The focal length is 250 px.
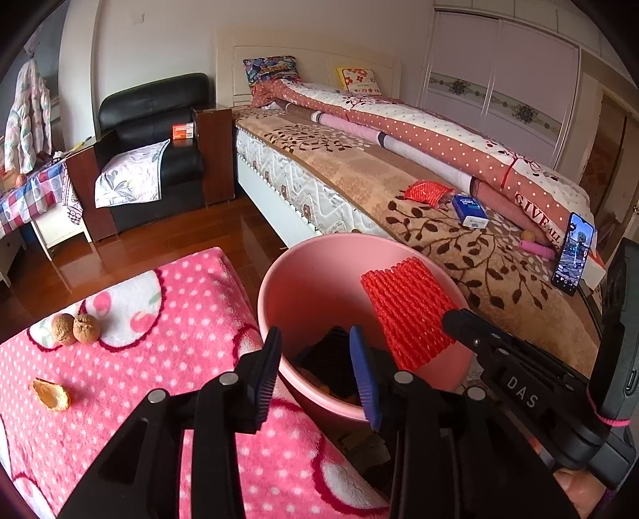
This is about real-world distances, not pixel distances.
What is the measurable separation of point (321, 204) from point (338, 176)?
109 millimetres

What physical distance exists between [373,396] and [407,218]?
400 millimetres

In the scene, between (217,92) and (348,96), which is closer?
(348,96)

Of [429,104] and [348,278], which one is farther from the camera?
[429,104]

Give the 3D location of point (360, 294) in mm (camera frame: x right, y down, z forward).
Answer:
(62, 34, 360)

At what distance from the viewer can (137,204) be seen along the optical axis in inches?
38.50

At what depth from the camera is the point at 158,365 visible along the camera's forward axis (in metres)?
0.19

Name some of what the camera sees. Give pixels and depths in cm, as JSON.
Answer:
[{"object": "pink bin", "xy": [320, 264], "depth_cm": 30.4}, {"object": "pink blanket", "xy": [168, 359], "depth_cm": 19.2}]

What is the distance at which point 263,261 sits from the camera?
102.5cm

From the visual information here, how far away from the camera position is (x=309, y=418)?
6.86 inches

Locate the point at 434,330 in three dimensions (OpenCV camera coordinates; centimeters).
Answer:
(8.9, 4.5, 16.9)

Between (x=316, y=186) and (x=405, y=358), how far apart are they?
55.2 centimetres

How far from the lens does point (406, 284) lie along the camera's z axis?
0.20 meters

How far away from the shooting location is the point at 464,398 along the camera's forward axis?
0.06 metres

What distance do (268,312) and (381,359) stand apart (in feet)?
0.46

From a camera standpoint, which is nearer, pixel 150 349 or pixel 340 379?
pixel 150 349

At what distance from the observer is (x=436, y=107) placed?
7.058ft

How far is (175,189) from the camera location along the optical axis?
1065mm
